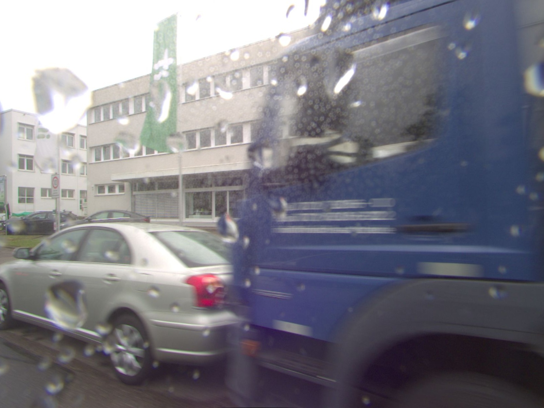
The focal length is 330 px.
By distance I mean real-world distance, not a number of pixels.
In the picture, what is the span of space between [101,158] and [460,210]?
3626 cm

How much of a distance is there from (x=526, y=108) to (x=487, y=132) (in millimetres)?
151

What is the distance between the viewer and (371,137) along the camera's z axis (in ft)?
12.2

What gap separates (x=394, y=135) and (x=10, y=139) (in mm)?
47503

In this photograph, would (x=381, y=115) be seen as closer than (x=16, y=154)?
Yes

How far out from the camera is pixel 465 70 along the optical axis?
1505mm

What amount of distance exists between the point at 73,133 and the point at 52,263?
47.6 m

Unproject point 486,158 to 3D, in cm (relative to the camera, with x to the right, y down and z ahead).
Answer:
(86, -17, 140)

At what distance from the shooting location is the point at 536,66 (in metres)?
1.42

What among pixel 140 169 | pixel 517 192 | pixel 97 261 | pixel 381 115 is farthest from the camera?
pixel 140 169

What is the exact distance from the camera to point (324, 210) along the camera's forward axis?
1.81 metres

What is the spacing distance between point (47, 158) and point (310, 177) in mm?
15322

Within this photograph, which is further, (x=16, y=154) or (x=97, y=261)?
(x=16, y=154)

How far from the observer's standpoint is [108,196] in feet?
99.4

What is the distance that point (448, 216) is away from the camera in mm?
1455

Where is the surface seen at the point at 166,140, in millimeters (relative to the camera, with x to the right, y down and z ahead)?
(-3104, -1796, 9713)

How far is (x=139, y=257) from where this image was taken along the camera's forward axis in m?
3.26

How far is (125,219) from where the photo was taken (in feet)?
56.9

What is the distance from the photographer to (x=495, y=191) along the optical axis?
1.38 metres

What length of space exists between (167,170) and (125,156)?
331 inches

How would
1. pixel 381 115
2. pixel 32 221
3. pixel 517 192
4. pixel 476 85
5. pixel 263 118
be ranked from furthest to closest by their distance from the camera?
pixel 32 221 > pixel 381 115 > pixel 263 118 > pixel 476 85 > pixel 517 192

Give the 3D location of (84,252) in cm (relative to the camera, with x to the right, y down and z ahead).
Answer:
(-220, 55, 380)

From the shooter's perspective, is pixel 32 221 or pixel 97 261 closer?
pixel 97 261
